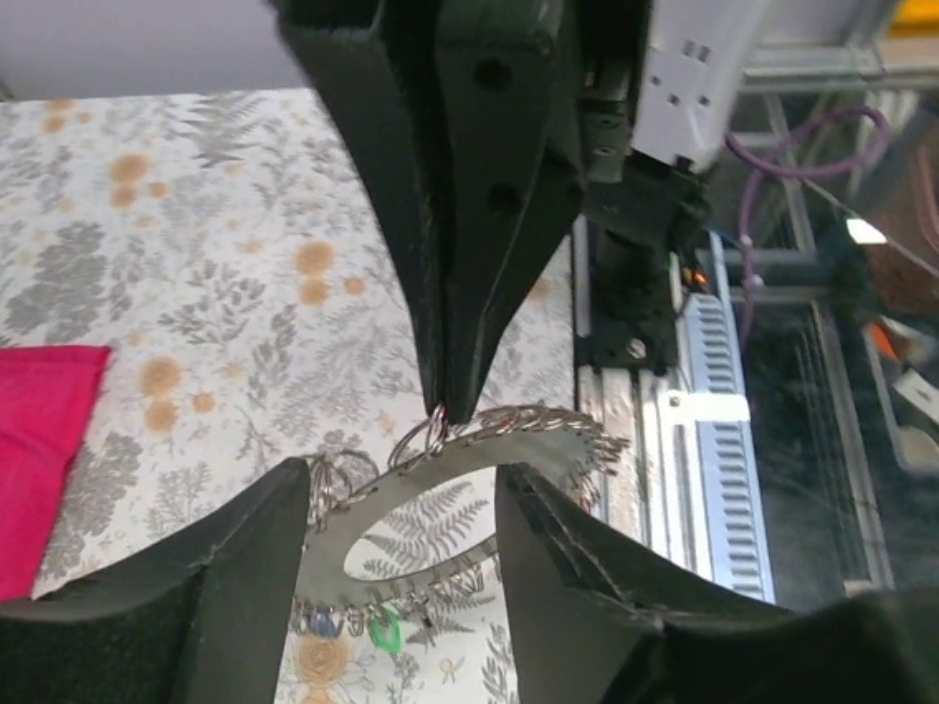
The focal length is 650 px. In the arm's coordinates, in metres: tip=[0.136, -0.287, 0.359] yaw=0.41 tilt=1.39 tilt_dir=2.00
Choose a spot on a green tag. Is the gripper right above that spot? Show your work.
Green tag: at (386, 640)
Going straight down, the gripper lands at: (454, 663)
Gap right in the image ≈ -0.049 m
Gap up in the image ≈ 0.016 m
Image right, in the arm's axes = (cos(yaw), sin(yaw)) = (cos(0.41), sin(0.41)) = (0.917, 0.399)
Image up, in the arm's axes = (-sin(yaw), cos(yaw)) = (-0.399, 0.917)
Move = gap right · image right + gap up · image up = -0.049 · (0.917, 0.399) + 0.016 · (-0.399, 0.917) = (-0.051, -0.005) m
Target = tip + move = (0.136, -0.287) + (-0.051, -0.005) = (0.085, -0.292) m
Distance to move = √((-0.051)² + (-0.005)²) = 0.051 m
Lined up (within 0.02 m)? 0.051 ≥ 0.02, so no
